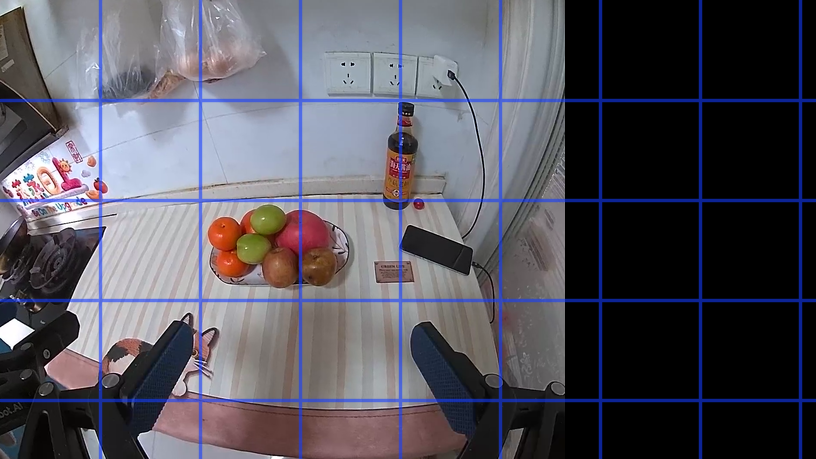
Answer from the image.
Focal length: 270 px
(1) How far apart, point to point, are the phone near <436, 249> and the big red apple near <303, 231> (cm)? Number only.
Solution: 28
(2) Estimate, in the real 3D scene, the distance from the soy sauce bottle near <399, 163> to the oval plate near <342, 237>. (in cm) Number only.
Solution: 19
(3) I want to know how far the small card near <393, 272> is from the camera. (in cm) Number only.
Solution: 48
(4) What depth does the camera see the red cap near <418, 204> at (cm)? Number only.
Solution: 57
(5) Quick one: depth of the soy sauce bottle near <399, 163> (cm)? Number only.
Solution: 50
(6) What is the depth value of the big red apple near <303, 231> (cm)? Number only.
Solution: 47
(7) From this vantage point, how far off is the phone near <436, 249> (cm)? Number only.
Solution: 48
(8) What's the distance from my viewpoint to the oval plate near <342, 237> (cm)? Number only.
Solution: 52
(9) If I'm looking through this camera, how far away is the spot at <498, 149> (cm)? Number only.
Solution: 36
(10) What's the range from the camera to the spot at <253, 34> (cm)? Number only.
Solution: 34
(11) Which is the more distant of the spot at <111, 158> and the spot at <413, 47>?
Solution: spot at <111, 158>
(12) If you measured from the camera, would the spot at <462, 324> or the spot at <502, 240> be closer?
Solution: spot at <462, 324>
